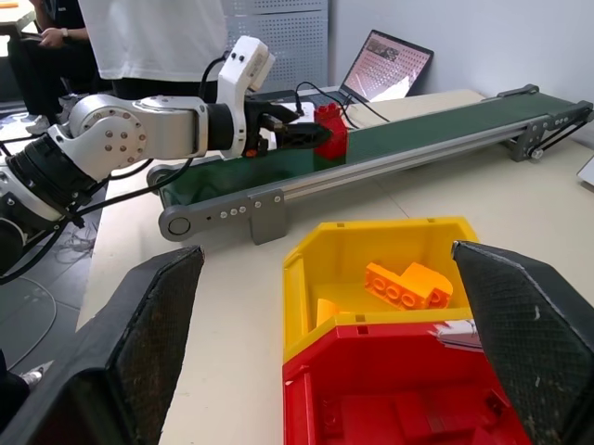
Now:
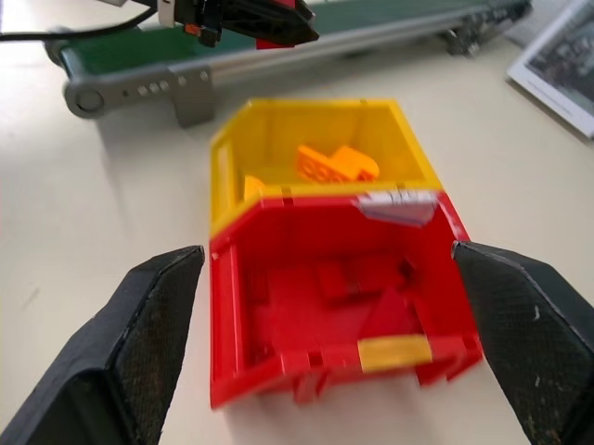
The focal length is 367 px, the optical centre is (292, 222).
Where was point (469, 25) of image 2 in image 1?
[529, 133]
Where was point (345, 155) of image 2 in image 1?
[416, 273]
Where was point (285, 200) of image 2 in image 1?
[359, 328]
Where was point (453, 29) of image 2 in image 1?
[513, 137]
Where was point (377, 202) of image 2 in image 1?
[456, 331]
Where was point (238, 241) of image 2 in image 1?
[312, 370]
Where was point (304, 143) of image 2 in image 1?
[373, 261]
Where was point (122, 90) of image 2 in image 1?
[206, 216]
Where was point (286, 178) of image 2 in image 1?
[357, 295]
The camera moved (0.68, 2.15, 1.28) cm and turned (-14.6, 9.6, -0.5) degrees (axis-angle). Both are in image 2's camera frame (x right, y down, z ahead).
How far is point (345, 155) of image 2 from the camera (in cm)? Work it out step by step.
In image 1: (416, 273)
Lens distortion: small
Corrected for the turn = (416, 273) rotated by (14.6, -9.6, 0.5) degrees = (350, 179)
Shift in y = 179 - 155 = 24 px
Pixels from centre = 179 - 222 = -43 px
Depth = (focal length × move down - pixels from centre × move ahead) / shift = (367 × 2.15 - (-43) × 1.28) / 24 = (789.05 - (-55.04)) / 24 = 844.09 / 24 = 35.2 cm
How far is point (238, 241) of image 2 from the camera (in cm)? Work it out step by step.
In image 1: (312, 370)
Lens distortion: small
Corrected for the turn = (312, 370) rotated by (14.6, -9.6, 0.5) degrees = (250, 270)
Shift in y = 270 - 241 = 29 px
Pixels from centre = 270 - 222 = 48 px
Depth = (focal length × move down - pixels from centre × move ahead) / shift = (367 × 2.15 - 48 × 1.28) / 29 = (789.05 - 61.44) / 29 = 727.61 / 29 = 25.1 cm
